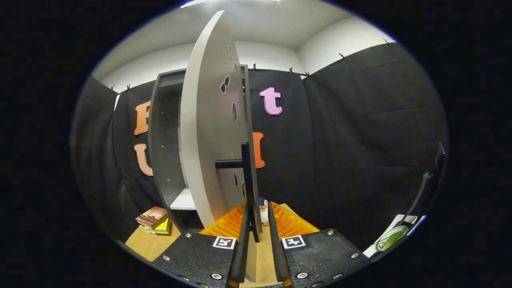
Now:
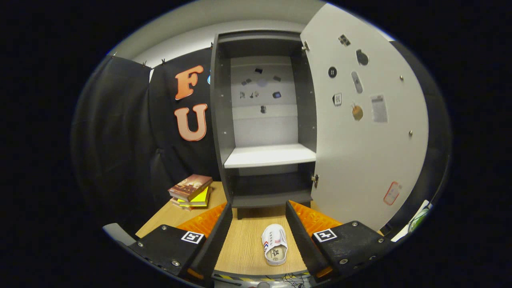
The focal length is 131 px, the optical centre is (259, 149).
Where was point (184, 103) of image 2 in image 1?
[141, 138]
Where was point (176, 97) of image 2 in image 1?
[135, 132]
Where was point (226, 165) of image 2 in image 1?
[171, 206]
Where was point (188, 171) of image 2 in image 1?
[152, 202]
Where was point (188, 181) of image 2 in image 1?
[151, 212]
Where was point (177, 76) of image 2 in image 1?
[136, 108]
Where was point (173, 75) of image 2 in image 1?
[134, 106]
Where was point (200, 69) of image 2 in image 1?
hidden
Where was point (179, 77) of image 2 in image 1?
[138, 110]
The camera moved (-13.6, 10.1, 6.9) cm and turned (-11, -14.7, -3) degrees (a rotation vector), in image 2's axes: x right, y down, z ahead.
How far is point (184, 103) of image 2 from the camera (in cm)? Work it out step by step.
Same point in image 1: (141, 138)
Lens distortion: too large to triangulate
Depth by eye ≈ 83.7 cm
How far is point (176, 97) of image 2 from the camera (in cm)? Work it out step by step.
Same point in image 1: (135, 132)
Lens distortion: too large to triangulate
Depth by eye ≈ 82.3 cm
